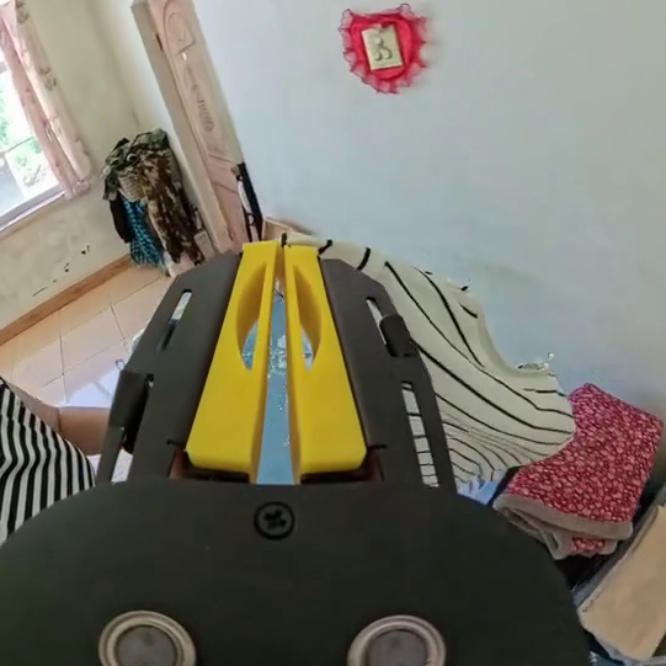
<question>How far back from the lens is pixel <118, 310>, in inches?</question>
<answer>109.8 in</answer>
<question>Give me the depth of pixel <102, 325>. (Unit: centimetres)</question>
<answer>268.6 cm</answer>
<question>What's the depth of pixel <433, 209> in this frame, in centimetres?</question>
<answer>82.4 cm</answer>
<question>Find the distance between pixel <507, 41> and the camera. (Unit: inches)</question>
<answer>16.5 in</answer>
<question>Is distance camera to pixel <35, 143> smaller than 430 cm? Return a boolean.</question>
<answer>true</answer>
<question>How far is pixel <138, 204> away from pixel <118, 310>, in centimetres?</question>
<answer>102.4 cm</answer>
